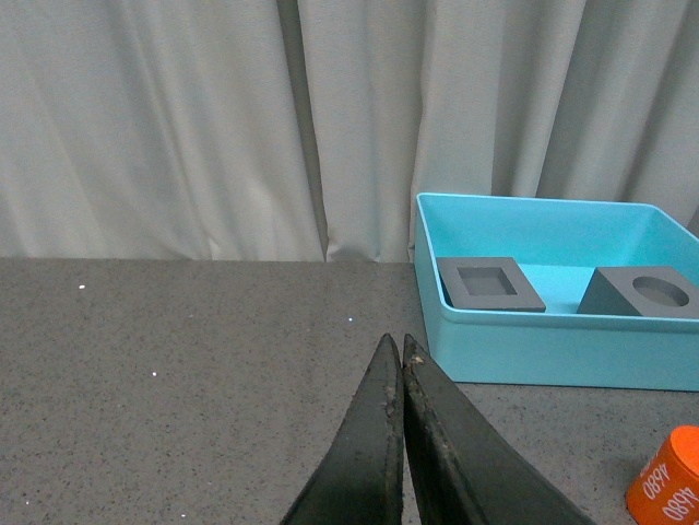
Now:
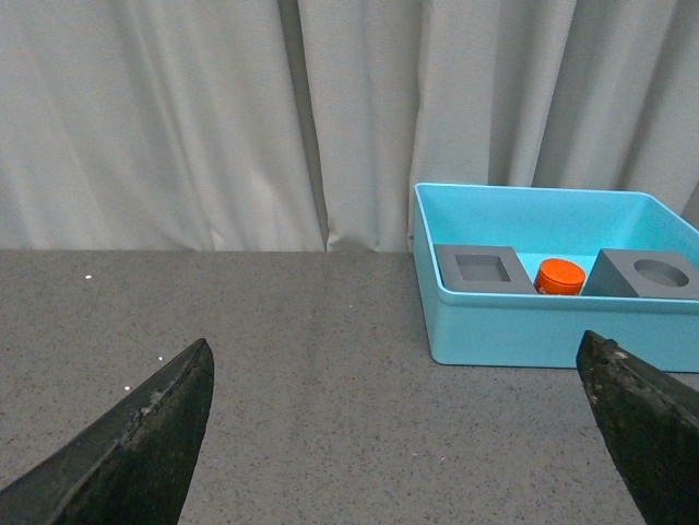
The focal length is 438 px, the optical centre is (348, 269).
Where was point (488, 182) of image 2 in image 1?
[492, 191]
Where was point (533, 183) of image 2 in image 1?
[537, 192]
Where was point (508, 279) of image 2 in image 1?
[512, 292]
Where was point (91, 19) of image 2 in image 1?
[85, 24]
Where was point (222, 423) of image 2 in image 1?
[216, 444]
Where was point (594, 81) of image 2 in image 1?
[601, 90]
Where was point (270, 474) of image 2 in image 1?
[265, 499]
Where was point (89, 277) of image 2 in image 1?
[82, 287]
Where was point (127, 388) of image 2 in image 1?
[119, 406]
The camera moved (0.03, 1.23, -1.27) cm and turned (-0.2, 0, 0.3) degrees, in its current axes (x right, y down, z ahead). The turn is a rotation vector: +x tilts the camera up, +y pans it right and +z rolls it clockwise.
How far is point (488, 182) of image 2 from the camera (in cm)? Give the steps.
Same point in image 1: (492, 191)
Lens distortion: small
Without the rotation = (492, 191) rotated by (0.2, 0, -0.3) degrees = (492, 189)
Parallax in y = 189 - 182 = 7 px, too small to triangulate
Depth ≈ 60.0 cm
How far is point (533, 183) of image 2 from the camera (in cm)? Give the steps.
Same point in image 1: (537, 192)
Lens distortion: small
Without the rotation = (537, 192) rotated by (0.2, 0, -0.3) degrees = (537, 189)
Parallax in y = 189 - 183 = 6 px, too small to triangulate
Depth ≈ 60.9 cm
